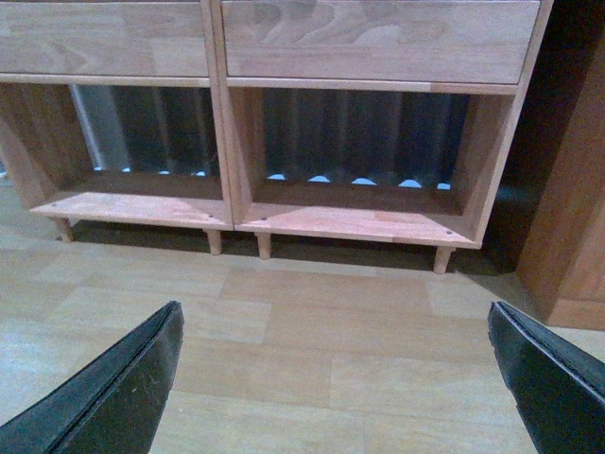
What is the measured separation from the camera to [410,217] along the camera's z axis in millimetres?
1012

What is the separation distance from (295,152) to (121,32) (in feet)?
1.968

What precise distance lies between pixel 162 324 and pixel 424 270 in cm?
94.5

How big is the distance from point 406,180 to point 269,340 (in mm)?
702

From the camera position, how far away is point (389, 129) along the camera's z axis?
112.8 cm

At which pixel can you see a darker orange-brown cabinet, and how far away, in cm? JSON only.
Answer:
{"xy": [567, 189], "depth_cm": 74.3}

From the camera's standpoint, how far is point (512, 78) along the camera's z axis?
688 mm

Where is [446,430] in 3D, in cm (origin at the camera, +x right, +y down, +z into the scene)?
(23.7, 32.8, 61.1)

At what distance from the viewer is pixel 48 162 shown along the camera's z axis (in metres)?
1.066

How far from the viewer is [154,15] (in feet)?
2.320

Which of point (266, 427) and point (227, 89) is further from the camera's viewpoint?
point (227, 89)

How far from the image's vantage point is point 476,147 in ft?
2.999

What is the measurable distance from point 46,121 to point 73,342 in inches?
25.43

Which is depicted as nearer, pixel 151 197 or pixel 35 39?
pixel 35 39

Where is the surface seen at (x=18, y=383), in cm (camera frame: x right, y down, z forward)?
(-52.1, 28.0, 68.5)

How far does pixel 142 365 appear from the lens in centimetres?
7.9

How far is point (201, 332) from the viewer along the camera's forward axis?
78.8cm
